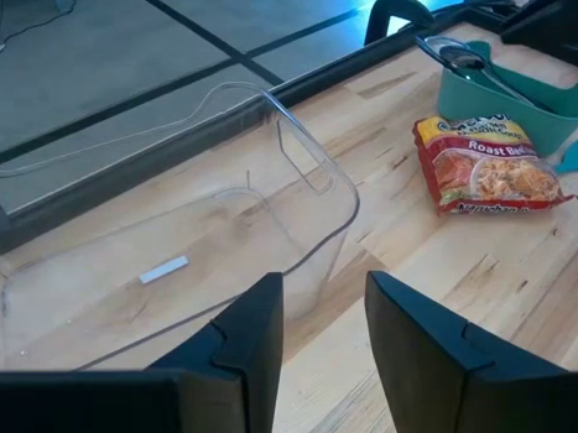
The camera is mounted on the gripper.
[request] Tell me if point 82,82 is beyond 4000 millimetres from the camera.
[reply] no
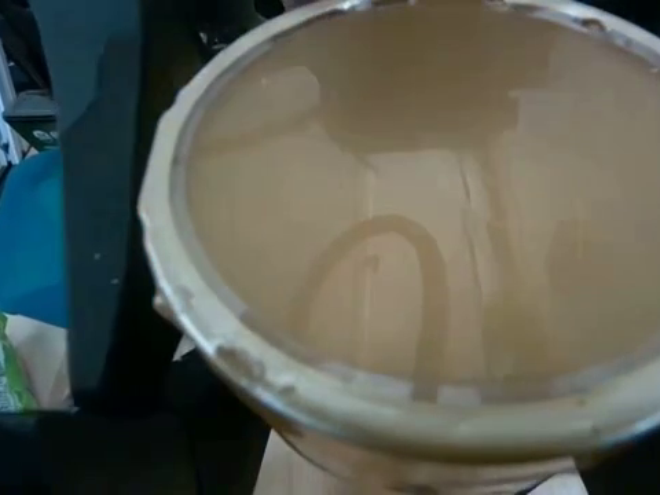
[request] Tell me if point 47,195 is beyond 760 millimetres from the camera.
[reply] no
